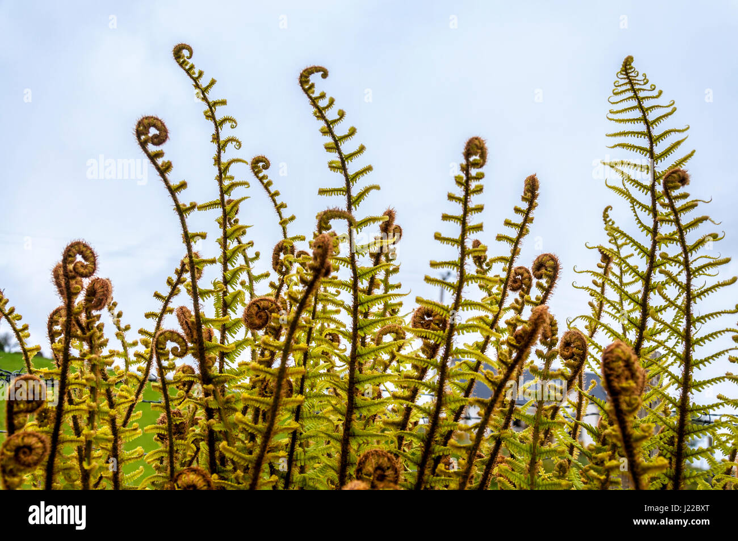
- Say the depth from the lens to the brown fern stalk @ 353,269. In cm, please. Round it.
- 71 cm
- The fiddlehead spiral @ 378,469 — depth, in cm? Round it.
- 62 cm
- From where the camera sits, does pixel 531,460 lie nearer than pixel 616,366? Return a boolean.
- False
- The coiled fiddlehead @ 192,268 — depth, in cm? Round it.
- 77 cm
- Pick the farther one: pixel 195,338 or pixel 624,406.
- Pixel 195,338
